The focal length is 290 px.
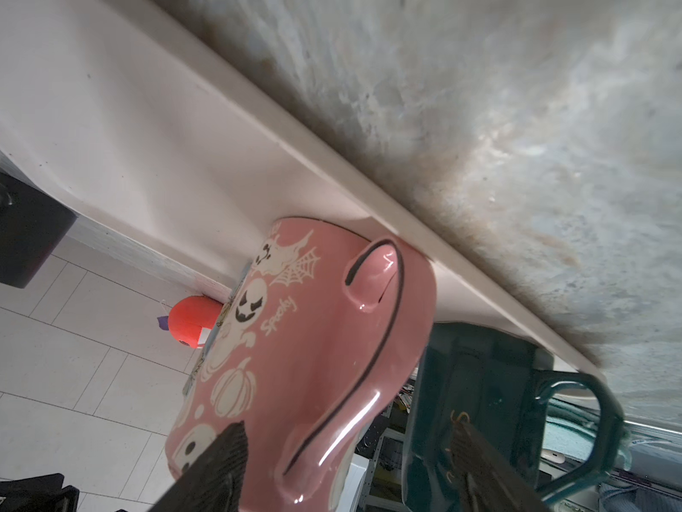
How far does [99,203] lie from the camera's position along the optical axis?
0.281 m

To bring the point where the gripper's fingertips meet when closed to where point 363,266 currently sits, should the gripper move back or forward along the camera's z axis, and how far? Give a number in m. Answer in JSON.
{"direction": "forward", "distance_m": 0.033}

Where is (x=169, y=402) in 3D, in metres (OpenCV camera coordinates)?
(-0.414, 0.333, 0.693)

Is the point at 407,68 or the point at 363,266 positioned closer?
the point at 407,68

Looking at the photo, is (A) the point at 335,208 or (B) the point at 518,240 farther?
(A) the point at 335,208

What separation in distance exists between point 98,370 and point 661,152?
0.879 meters

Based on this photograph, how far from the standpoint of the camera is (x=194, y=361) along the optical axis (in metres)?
0.728

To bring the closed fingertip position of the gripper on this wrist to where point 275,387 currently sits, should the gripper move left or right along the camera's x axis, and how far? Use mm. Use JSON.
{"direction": "left", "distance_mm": 30}

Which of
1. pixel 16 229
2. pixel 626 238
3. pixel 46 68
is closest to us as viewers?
pixel 626 238

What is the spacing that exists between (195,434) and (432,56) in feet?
0.484

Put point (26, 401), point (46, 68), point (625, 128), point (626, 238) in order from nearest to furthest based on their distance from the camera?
point (625, 128), point (626, 238), point (46, 68), point (26, 401)

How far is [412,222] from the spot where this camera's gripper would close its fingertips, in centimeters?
7.1

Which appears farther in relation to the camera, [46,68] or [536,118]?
[46,68]

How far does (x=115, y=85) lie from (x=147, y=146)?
0.118ft

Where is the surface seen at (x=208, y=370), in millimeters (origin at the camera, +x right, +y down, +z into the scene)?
(-62, 50, 134)

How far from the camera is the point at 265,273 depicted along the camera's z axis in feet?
0.463

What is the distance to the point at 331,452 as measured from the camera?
98 mm

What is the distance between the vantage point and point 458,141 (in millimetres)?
79

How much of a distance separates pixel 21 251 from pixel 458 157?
1.504ft

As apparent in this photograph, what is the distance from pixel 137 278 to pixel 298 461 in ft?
2.497

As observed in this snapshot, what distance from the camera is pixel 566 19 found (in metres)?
0.051

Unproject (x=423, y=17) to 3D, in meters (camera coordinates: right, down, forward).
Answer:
(0.017, -0.044, 0.059)

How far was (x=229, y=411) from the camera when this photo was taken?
0.382ft

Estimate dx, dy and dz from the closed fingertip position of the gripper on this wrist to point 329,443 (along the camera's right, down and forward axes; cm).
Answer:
(-0.7, 0.5, 0.4)

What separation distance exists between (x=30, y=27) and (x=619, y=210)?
19.1 centimetres

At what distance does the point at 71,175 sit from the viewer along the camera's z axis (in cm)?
23.9

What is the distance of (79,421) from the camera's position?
2.014 ft
